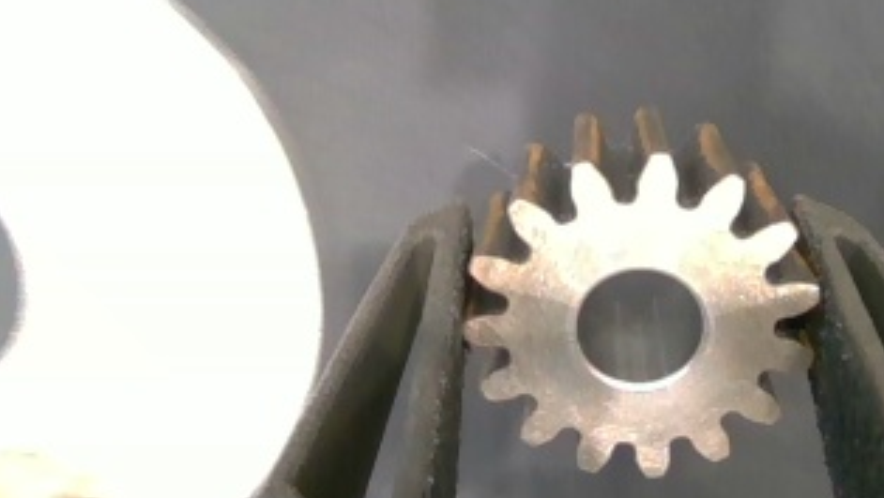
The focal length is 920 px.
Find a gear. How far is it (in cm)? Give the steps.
Location: (646, 232)
Edge pixels: (473, 276), (806, 309)
Span in the image = √((806 − 473)² + (309 − 276)²) = 335 px
Physical span ≈ 3.8 cm
Depth = focal length × physical span / span in the image = 920 × 3.8 / 335 = 10.4 cm
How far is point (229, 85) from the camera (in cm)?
16.2
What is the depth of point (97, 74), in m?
0.16
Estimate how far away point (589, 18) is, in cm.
15.7
